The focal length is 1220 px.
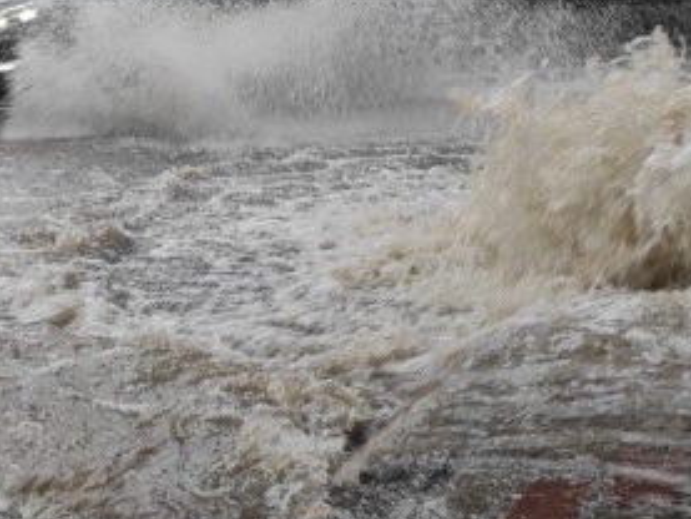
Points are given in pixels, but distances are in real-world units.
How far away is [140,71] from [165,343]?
221 inches

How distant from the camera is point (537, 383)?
3282mm

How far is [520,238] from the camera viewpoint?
15.6 feet

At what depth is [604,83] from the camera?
5193mm

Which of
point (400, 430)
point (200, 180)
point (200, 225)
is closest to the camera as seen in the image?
point (400, 430)

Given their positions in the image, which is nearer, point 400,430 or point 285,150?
point 400,430

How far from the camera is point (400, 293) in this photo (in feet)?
15.1

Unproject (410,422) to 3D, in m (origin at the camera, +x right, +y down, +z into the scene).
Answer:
(0.16, 0.40, 3.05)

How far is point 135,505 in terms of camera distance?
9.58ft

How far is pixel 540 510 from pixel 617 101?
293 centimetres

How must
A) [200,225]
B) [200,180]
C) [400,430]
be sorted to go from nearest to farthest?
[400,430]
[200,225]
[200,180]

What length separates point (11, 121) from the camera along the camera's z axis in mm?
9239

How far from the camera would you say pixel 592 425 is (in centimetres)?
292

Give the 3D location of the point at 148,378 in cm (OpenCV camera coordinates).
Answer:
(-57, 35, 377)

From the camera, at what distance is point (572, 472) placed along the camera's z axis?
2636 millimetres

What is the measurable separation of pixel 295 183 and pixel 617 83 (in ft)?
8.19

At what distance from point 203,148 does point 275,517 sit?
6030 mm

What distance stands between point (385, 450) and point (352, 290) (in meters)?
1.82

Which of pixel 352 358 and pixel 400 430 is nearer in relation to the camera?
pixel 400 430

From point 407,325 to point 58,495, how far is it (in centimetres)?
149

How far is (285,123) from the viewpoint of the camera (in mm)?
9919

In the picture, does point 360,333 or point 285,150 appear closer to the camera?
point 360,333

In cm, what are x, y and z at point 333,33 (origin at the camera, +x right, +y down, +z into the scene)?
(-11, -203, 1106)
